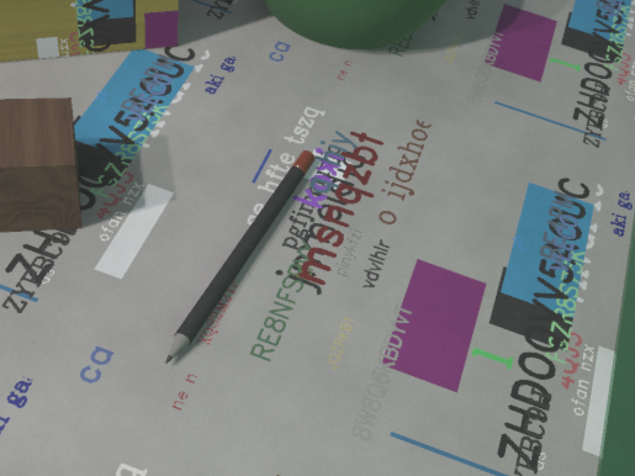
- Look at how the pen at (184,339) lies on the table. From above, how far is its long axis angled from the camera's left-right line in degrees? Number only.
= 66
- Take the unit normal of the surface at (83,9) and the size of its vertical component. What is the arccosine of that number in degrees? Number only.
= 90
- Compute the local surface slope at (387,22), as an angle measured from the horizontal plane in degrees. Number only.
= 74
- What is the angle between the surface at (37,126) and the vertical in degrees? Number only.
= 90
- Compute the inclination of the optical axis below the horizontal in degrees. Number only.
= 49
